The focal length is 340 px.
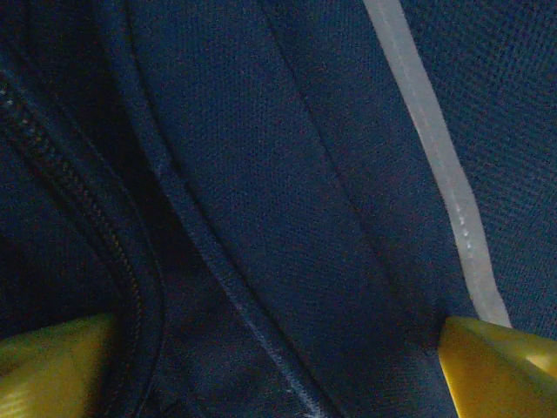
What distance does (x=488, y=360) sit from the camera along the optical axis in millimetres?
72

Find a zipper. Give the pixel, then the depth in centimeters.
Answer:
(78,192), 7.0 centimeters

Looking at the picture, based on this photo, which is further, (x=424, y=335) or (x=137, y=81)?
(x=424, y=335)

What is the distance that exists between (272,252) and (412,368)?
0.188 ft

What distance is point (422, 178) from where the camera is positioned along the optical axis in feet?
0.308

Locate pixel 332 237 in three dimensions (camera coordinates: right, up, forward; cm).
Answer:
(1.4, -0.8, 9.1)

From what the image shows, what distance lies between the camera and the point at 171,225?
0.305 ft

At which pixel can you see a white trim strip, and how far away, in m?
[435,148], 0.092 m

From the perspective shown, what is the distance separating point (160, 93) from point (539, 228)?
4.49 inches

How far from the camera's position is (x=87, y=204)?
0.233ft

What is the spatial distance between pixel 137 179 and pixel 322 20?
0.061 metres

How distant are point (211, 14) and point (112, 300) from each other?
7.6 centimetres

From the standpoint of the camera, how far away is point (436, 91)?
0.088 meters

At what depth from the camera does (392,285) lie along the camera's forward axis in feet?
0.326

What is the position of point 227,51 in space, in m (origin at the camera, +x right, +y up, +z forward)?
(-0.012, 0.035, 0.076)

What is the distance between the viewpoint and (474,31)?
8.2 centimetres

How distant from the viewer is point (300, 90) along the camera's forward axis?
3.31 inches

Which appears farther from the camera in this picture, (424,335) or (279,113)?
(424,335)
